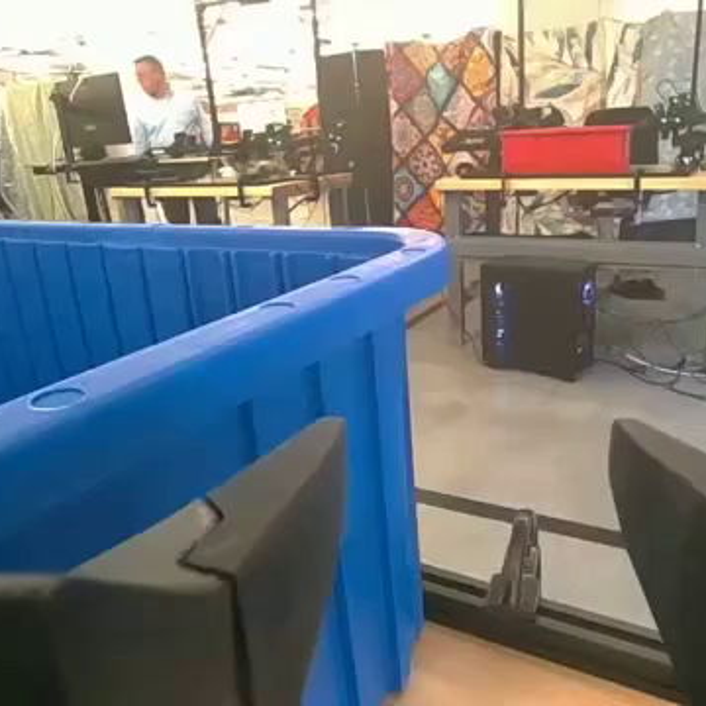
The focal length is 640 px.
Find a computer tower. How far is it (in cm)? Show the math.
Position in the image: (536, 291)
Edges: (483, 318), (595, 318)
Apparent size = 595 − 483 = 112 px
True size ≈ 51.3 cm
Depth = focal length × true size ÷ apparent size = 640 × 51.3 ÷ 112 = 293.1 cm
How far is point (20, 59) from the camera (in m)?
4.280
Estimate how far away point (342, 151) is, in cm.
405.8
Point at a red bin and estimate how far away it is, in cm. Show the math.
Position in the image: (546, 150)
Edges: (503, 151), (630, 151)
Apparent size = 630 − 503 = 127 px
True size ≈ 56.5 cm
Depth = focal length × true size ÷ apparent size = 640 × 56.5 ÷ 127 = 284.7 cm
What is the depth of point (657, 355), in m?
2.955
